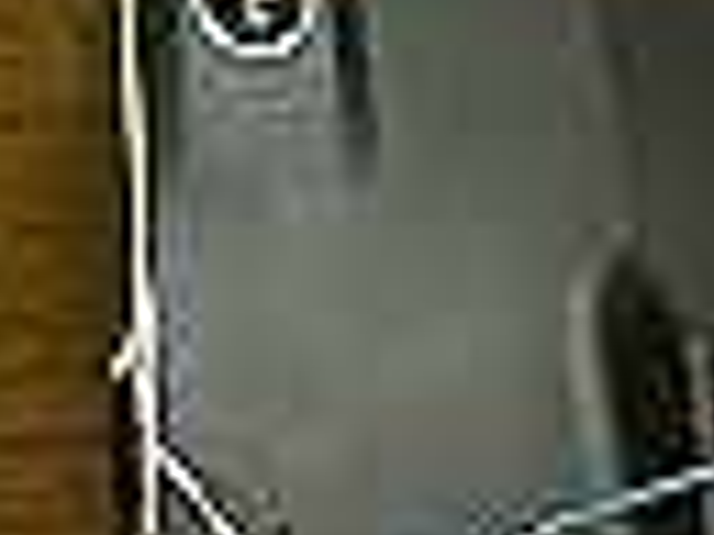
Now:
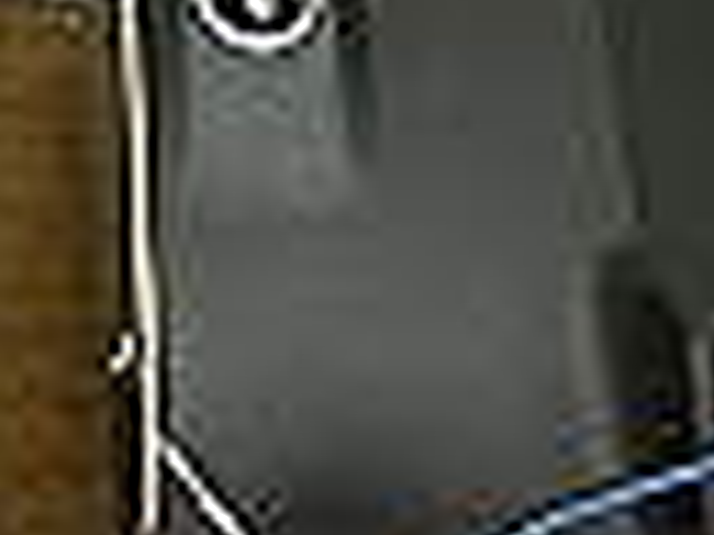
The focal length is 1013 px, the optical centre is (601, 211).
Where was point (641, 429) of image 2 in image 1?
[640, 437]
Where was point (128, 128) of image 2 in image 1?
[126, 132]
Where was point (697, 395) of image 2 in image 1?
[696, 404]
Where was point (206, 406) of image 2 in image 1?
[205, 416]
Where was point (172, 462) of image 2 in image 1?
[172, 473]
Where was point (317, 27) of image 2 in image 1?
[317, 35]
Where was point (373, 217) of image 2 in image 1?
[372, 224]
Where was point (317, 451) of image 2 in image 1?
[316, 459]
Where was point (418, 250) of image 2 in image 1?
[417, 258]
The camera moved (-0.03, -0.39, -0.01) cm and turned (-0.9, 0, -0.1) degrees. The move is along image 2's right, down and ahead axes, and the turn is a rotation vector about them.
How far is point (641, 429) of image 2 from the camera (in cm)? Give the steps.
Match in image 1: (640, 437)
Lens distortion: small
With the camera's turn undone = (640, 437) rotated by (0.9, 0, 0.1) degrees = (639, 420)
Disparity in y = 420 − 429 = -9 px, too small to triangulate
Depth ≈ 46.0 cm
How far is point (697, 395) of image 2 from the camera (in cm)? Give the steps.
Match in image 1: (696, 404)
Lens distortion: small
With the camera's turn undone = (696, 404) rotated by (0.9, 0, 0.1) degrees = (695, 388)
Disparity in y = 388 − 395 = -7 px, too small to triangulate
Depth ≈ 43.4 cm
